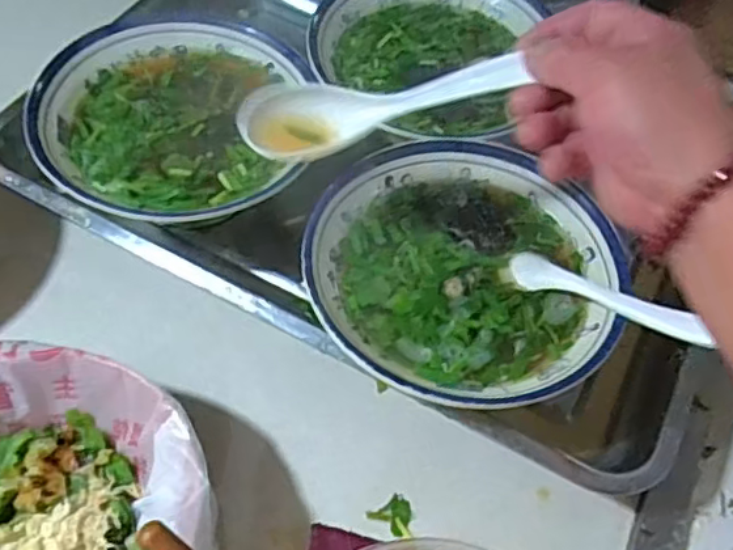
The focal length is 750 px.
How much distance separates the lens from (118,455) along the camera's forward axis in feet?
1.382

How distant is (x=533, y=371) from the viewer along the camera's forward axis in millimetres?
433

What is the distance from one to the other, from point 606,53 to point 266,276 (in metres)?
0.282

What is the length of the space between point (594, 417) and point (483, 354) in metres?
0.101

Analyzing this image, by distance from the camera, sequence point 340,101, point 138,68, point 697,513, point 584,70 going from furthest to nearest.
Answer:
point 138,68 → point 697,513 → point 340,101 → point 584,70

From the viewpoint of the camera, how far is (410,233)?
1.590 ft

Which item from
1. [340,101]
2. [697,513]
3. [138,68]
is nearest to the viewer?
[340,101]

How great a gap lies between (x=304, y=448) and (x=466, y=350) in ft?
0.390

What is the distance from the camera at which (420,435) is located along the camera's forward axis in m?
0.471

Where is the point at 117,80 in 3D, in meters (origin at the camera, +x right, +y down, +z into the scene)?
(-0.181, -0.141, 0.546)

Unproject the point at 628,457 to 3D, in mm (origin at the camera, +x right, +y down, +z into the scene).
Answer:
(156, 109, 447)

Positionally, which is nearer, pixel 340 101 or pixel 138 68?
pixel 340 101

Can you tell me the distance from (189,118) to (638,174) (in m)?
0.327

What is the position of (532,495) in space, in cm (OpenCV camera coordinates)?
(10.0, 13.3, 45.2)

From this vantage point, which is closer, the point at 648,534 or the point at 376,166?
the point at 648,534

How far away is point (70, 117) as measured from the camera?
0.520 m

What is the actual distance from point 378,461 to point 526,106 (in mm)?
230

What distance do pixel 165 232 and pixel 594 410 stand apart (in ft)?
1.049

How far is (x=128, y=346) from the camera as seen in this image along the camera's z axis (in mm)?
495

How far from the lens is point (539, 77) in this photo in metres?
0.358

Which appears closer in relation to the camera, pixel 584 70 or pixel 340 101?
pixel 584 70

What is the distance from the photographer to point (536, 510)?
0.448 metres

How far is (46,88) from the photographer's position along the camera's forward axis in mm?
527
